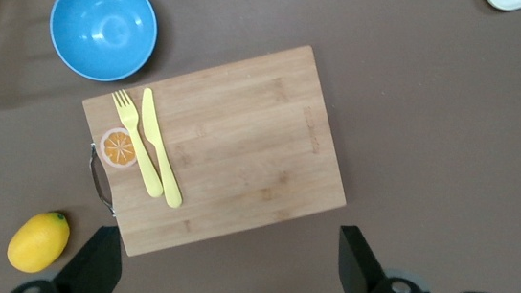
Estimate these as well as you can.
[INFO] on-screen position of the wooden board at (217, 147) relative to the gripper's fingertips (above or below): Above
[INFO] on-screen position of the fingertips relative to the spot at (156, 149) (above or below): Below
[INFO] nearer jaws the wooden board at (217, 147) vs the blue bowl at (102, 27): The wooden board
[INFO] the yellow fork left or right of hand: Left
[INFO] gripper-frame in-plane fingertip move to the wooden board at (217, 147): Left by 4.1 cm / down by 4.5 cm
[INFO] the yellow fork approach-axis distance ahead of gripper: 34.7 cm
